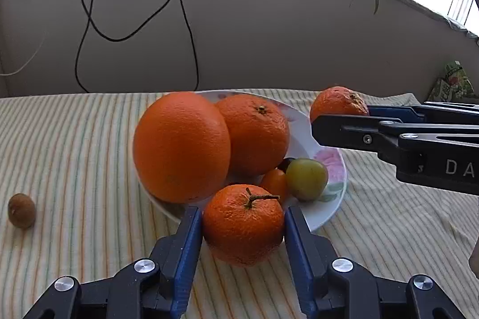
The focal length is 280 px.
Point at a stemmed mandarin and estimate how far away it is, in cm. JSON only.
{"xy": [243, 224], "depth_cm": 10.5}
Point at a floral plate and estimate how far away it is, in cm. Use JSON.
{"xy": [326, 208], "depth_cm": 19.4}
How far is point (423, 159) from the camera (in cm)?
9.0
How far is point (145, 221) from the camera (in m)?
0.19
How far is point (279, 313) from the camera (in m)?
0.15
